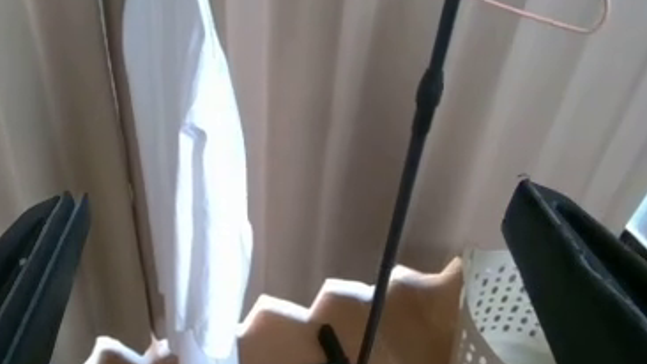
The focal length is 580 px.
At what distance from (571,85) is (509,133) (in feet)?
0.512

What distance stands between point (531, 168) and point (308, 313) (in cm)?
65.9

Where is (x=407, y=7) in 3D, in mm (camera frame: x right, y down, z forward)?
(145, -308, 1086)

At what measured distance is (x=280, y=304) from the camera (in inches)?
58.79

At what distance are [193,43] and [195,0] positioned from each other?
0.035 meters

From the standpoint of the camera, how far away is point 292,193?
49.37 inches

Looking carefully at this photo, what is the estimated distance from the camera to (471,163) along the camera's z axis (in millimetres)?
1399

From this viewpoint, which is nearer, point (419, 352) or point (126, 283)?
point (126, 283)

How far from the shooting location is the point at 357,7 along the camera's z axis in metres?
1.026

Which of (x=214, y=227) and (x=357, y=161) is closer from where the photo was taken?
(x=214, y=227)

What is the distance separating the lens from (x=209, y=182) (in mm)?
477

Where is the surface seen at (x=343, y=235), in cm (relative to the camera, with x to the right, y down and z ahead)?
(4.6, 13.2, 142.4)

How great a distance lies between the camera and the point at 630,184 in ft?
5.470

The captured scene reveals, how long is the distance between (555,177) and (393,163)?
1.590ft

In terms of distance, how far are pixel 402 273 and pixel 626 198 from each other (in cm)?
66.2

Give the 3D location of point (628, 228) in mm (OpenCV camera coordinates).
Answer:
(889, 142, 1809)

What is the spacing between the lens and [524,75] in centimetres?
127.2

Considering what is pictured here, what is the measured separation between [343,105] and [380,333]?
2.140ft

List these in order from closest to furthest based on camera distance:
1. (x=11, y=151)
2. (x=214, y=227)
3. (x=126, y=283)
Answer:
(x=214, y=227)
(x=11, y=151)
(x=126, y=283)

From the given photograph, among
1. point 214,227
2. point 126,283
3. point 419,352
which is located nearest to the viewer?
point 214,227

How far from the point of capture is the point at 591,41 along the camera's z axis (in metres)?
1.274

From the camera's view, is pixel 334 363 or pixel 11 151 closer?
pixel 11 151

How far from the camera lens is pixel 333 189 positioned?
1291 millimetres
